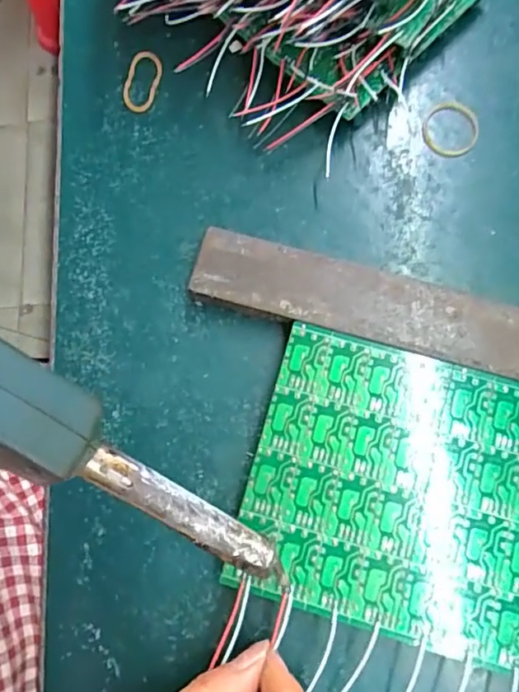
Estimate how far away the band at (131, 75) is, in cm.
30.5
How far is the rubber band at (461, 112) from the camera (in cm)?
28.6
